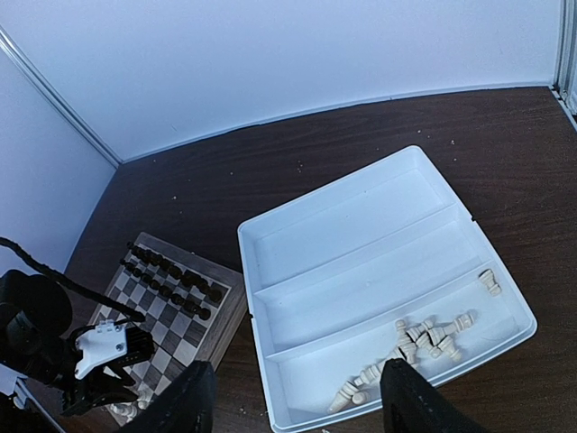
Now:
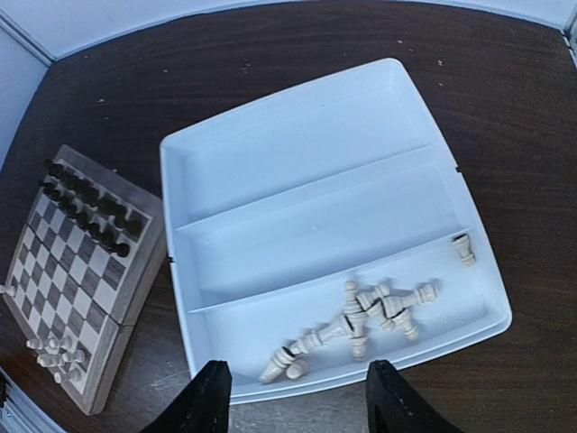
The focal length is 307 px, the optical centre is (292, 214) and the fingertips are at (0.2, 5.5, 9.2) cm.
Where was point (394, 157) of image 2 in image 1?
[423, 220]
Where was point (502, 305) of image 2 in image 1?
[529, 320]
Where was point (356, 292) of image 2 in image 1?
[406, 328]
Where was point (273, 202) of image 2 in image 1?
[332, 266]
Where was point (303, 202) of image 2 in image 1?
[356, 266]
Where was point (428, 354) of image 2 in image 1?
[467, 365]
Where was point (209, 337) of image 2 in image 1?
[283, 383]
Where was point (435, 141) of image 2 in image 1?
[453, 202]
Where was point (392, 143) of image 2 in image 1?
[422, 212]
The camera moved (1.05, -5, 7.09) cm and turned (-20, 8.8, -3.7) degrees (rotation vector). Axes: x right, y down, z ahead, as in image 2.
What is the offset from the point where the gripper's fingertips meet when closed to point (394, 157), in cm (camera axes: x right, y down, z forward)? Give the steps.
In image 1: (423, 220)
Lens distortion: too large to triangulate
Depth by eye ≈ 25.8 cm
Right of the camera ≈ 9.0 cm
Down from the camera ≈ -5.0 cm
From the fingertips = (right, down, depth) - fingertips = (9.0, -5.0, 25.8) - (0.2, 5.5, 9.2) = (8.8, -10.5, 16.6) cm
Would closing now pinch that exact spot? no
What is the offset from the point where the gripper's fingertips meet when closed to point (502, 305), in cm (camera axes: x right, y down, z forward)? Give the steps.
In image 1: (529, 320)
Lens distortion: too large to triangulate
Depth by eye ≈ 19.2 cm
Right of the camera ≈ 16.3 cm
Down from the camera ≈ 7.1 cm
From the fingertips = (right, down, depth) - fingertips = (16.3, 7.1, 19.2) - (0.2, 5.5, 9.2) = (16.1, 1.6, 10.0) cm
Would closing now pinch that exact spot? no
